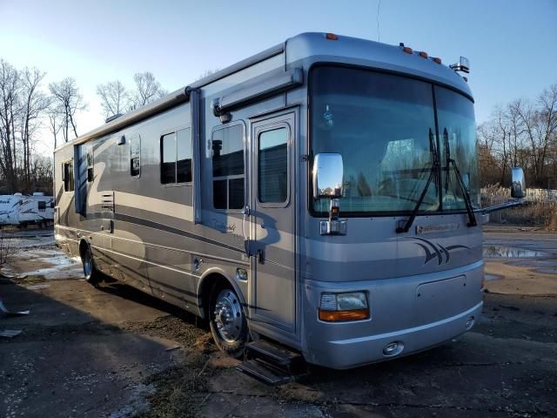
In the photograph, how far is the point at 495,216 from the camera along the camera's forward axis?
2908 centimetres

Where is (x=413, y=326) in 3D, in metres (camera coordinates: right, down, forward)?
(1.15, 1.00, 4.00)

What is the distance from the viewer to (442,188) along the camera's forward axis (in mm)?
4336

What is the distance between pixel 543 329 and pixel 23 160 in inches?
2272

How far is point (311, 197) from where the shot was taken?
3.78 m

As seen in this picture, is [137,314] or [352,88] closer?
[352,88]

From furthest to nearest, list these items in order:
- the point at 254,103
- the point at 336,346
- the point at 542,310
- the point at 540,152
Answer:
the point at 540,152, the point at 542,310, the point at 254,103, the point at 336,346

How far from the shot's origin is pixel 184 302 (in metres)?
5.94

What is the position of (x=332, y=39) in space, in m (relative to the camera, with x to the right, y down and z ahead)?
(0.45, -1.41, 3.92)

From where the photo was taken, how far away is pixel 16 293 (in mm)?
8891

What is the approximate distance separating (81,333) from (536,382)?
5.35 m

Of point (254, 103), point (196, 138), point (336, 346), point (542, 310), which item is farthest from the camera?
point (542, 310)

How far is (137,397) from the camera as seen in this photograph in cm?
421

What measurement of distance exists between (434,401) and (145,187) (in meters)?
4.64

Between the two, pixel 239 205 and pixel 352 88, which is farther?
pixel 239 205

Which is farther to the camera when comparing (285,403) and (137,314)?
(137,314)

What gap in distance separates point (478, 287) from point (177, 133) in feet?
12.8

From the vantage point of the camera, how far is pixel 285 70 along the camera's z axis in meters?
4.08

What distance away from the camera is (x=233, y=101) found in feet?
15.4

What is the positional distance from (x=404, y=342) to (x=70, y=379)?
3270mm

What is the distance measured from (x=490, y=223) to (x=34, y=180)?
1799 inches

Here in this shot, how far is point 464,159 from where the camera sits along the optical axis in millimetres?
4641

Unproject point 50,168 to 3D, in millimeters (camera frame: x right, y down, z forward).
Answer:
(-26596, -4729, 54812)
